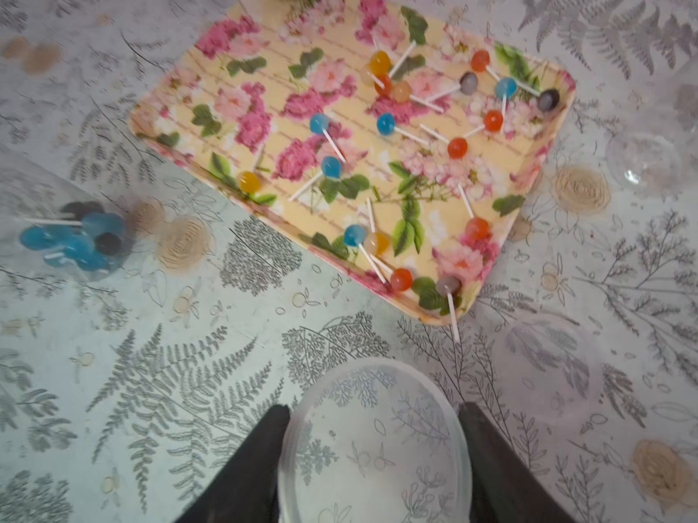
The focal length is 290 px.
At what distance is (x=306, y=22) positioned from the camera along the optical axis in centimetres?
27.5

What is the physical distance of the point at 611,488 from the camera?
0.145 meters

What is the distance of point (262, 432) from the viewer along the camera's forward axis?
82 mm

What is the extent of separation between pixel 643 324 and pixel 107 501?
1.085 feet

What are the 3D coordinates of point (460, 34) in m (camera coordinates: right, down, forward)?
(0.094, -0.177, 0.235)

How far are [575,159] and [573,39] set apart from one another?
117mm

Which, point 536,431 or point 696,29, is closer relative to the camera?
point 536,431

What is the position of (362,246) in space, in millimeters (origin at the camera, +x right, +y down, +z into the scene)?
(10, -10, 194)

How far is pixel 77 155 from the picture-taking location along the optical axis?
10.46 inches

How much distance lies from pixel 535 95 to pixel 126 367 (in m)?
0.346

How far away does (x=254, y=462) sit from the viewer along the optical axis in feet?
0.237

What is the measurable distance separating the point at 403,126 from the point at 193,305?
7.71 inches

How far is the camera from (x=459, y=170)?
208 millimetres

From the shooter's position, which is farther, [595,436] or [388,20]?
[388,20]

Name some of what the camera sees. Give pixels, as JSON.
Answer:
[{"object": "clear round lid", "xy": [375, 444]}]

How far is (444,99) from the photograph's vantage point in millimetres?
228

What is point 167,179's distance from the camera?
0.245 meters

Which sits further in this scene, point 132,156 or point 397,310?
point 132,156
